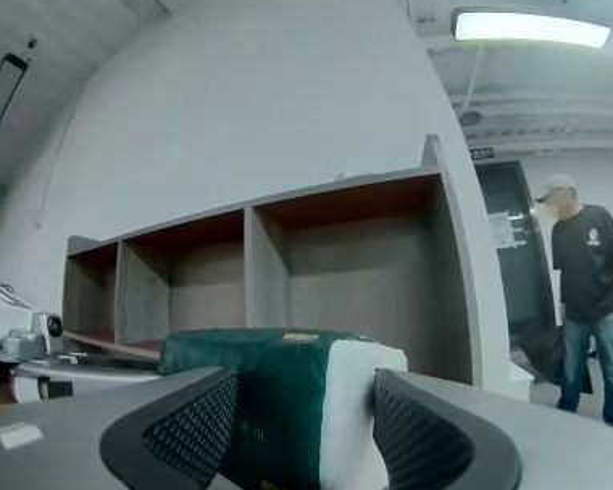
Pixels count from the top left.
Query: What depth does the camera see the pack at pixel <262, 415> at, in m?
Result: 0.09 metres.
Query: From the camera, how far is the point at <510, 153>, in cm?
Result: 272 centimetres.
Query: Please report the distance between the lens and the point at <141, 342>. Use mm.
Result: 408 millimetres.
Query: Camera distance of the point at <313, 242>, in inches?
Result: 17 inches.
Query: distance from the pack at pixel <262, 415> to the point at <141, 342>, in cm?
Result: 46 centimetres.
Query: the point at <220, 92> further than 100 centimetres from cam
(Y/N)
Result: N.
